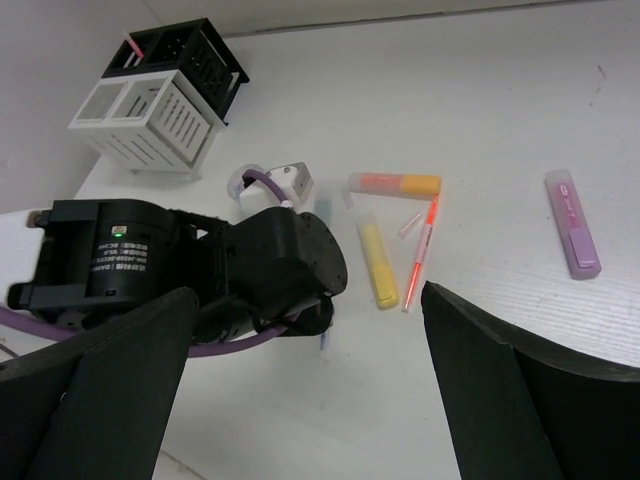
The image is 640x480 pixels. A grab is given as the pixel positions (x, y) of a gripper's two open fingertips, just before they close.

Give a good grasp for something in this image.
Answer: [[392, 202], [402, 171]]

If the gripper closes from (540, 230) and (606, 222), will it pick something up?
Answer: Yes

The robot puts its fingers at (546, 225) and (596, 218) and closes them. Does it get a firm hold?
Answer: Yes

